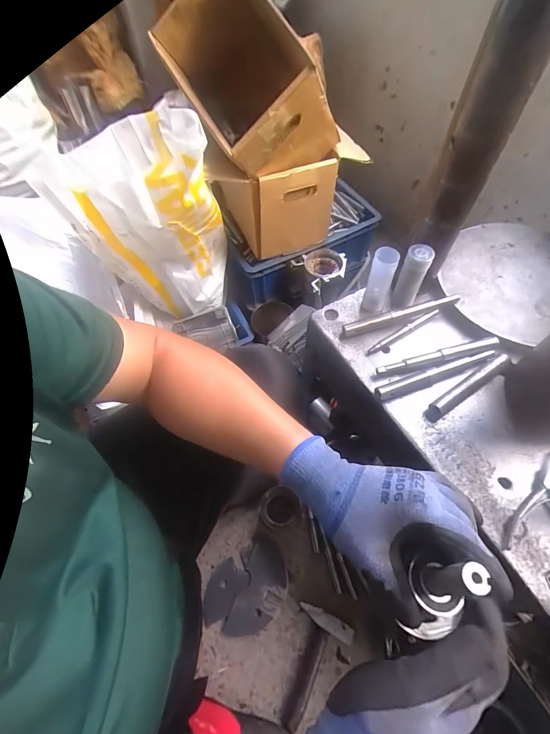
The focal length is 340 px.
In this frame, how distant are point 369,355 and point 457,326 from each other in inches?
5.75

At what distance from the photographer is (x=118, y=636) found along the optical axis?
11.20 inches

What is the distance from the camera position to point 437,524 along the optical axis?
263 mm

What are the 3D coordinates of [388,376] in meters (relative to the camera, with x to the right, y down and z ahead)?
(0.162, 0.013, 0.490)

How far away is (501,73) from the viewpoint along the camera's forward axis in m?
0.320

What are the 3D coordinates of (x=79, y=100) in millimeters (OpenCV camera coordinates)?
(-846, -1152, 1491)

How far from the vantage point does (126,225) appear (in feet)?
1.961

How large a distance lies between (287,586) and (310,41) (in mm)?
1410

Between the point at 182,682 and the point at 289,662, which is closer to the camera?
the point at 182,682

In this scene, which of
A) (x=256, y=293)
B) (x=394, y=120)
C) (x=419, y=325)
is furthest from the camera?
(x=394, y=120)

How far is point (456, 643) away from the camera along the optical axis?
0.240 m

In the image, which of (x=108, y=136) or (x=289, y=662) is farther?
(x=289, y=662)

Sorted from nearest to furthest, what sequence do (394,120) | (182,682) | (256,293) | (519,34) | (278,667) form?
(519,34), (182,682), (278,667), (256,293), (394,120)

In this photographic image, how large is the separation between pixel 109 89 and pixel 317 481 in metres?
2.156

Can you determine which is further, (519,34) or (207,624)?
(207,624)

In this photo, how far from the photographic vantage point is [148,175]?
56.2 centimetres

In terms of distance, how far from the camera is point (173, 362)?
14.93 inches

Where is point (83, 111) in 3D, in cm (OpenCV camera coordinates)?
(-86.5, -115.2, 155.3)

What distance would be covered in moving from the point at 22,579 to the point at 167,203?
539 mm

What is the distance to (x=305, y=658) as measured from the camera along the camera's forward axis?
0.676 metres

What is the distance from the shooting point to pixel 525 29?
0.966 ft

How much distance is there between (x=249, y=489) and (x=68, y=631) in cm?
53.3

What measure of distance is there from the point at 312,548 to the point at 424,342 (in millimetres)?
531
